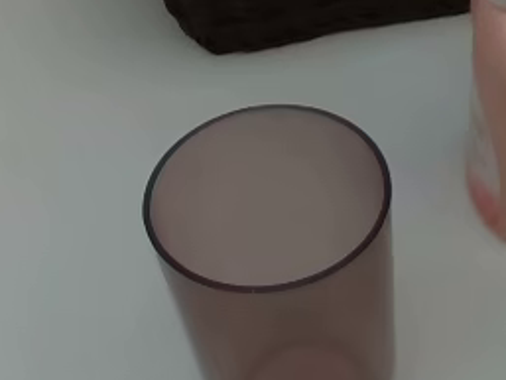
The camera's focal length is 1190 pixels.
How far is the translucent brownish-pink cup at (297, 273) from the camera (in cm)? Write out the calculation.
Physical size: about 6.7 cm
Opposite edges: (167, 276), (391, 272)
Apparent size = sqrt((391 - 167)^2 + (276 - 272)^2) = 224 px
Depth = focal length * physical size / apparent size = 1190 * 6.7 / 224 = 35.6 cm
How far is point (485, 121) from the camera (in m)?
0.414
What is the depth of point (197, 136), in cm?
35.4
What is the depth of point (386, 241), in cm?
34.2
